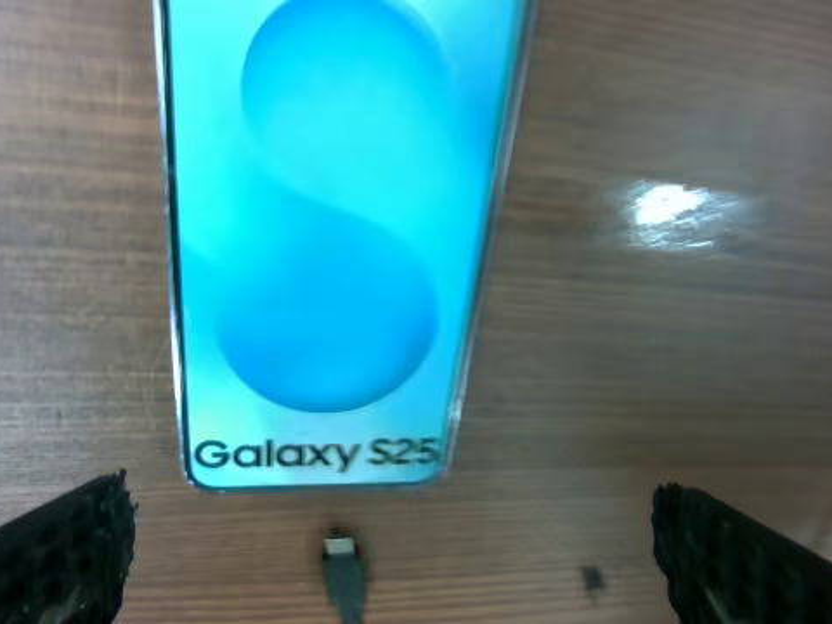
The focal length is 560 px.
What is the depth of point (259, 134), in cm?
11.0
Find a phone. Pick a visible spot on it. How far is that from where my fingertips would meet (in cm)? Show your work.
Where the fingertips would meet: pixel (401, 512), depth ≈ 9.5 cm
Phone: pixel (338, 101), depth ≈ 11.0 cm
Forward = object depth - fingertip depth = 11.0 - 9.5 = 1.5 cm
Right of the fingertips ≈ -1.2 cm
Down from the fingertips ≈ -7.5 cm
Total distance = √(forward² + right² + down²) = √(1.5² + (-1.2)² + (-7.5)²) = 7.7 cm
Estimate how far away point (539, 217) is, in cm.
13.9
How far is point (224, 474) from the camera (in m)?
0.143
